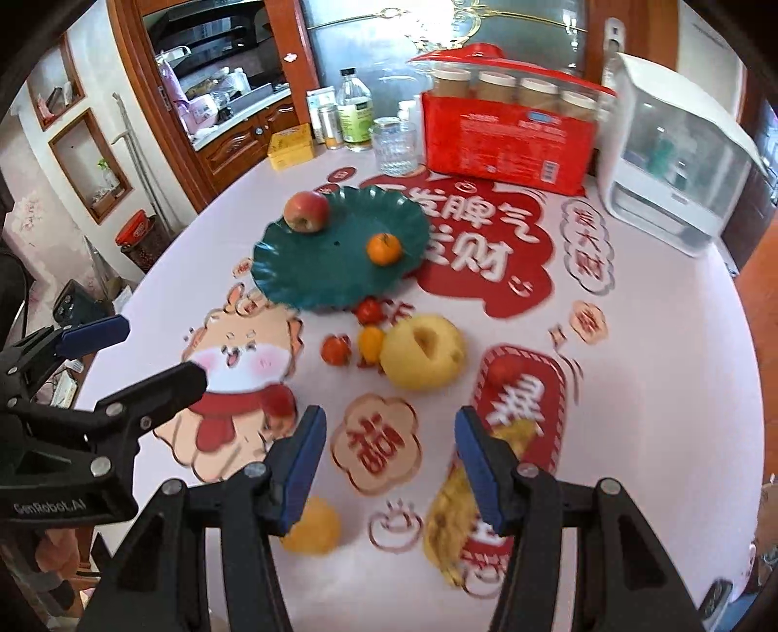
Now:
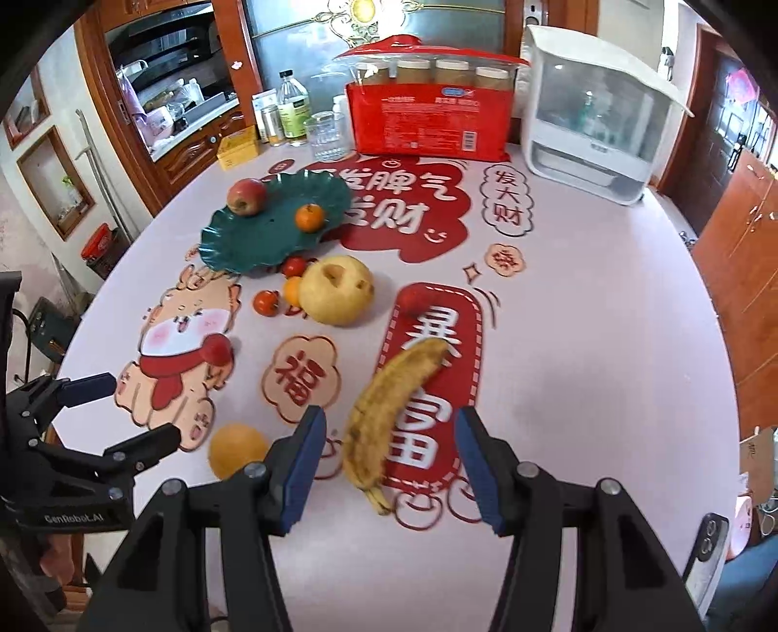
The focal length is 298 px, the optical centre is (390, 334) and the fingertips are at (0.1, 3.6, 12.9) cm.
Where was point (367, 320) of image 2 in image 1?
[450, 385]
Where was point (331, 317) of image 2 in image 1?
[416, 384]
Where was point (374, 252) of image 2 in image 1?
[457, 300]
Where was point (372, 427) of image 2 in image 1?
[457, 514]
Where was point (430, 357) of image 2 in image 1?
[520, 440]
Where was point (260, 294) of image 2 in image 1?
[329, 339]
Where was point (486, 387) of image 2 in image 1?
[562, 467]
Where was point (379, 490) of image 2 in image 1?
[455, 568]
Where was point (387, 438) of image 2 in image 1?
[470, 522]
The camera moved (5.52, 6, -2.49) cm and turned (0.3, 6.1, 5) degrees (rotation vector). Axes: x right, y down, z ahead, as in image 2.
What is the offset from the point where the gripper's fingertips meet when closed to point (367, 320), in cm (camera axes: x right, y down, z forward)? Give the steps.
In image 1: (450, 385)
Lens distortion: small
Without the rotation = (450, 385) rotated by (-0.3, -6.1, -5) degrees = (422, 382)
Disparity in y = 382 − 320 = 62 px
Pixels from centre = 382 − 334 = 48 px
Depth = (focal length × move down − pixels from centre × move ahead) / disparity = (298 × 6 − 48 × (-2.49)) / 62 = (1788 − (-119.52)) / 62 = 1907.52 / 62 = 30.8 cm
Right of the camera = (x − centre x) × depth / focal length = (367 − 390) × 30.8 / 298 = -2.4 cm
Down from the camera = (y − centre y) × depth / focal length = (320 − 334) × 30.8 / 298 = -1.4 cm
Offset = (right, down, depth) − fingertips = (-2.4, -1.4, 30.8) − (0.1, 3.6, 12.9) = (-2.5, -5.0, 17.9) cm
Between the fingers? no
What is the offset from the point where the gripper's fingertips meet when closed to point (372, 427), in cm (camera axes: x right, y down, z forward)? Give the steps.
In image 1: (457, 514)
Lens distortion: too large to triangulate
Depth by eye ≈ 21.3 cm
Right of the camera ≈ -1.4 cm
Down from the camera ≈ 6.9 cm
Offset = (right, down, depth) − fingertips = (-1.4, 6.9, 21.3) − (0.1, 3.6, 12.9) = (-1.5, 3.3, 8.4) cm
Between the fingers? no
